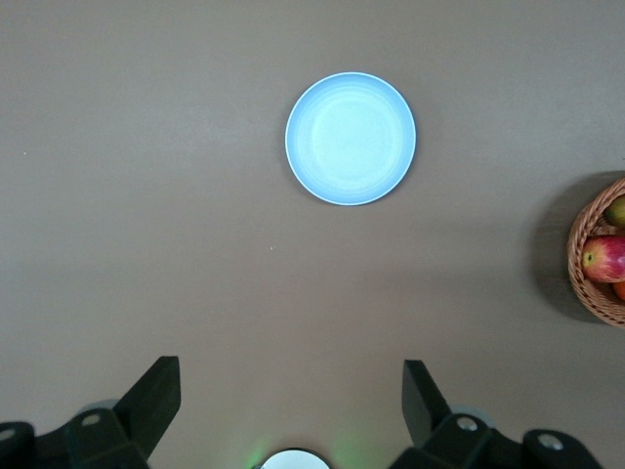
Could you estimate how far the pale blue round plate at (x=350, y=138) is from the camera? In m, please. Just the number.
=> 0.597
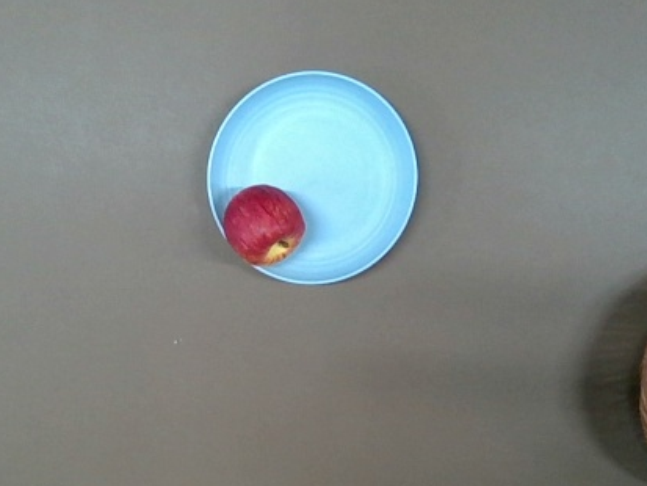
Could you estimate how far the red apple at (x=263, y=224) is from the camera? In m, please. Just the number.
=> 0.543
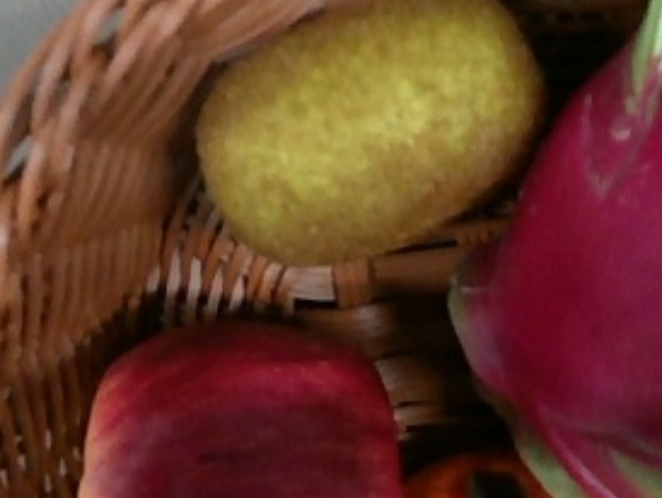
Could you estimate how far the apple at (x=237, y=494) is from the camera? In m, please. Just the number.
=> 0.174
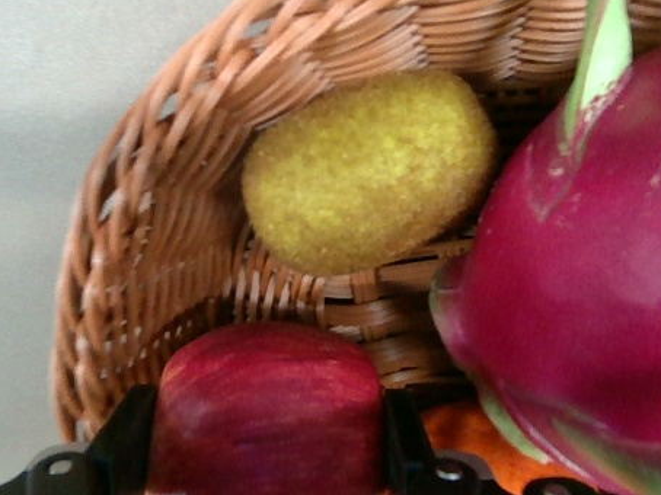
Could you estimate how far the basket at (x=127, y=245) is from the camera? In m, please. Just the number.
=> 0.145
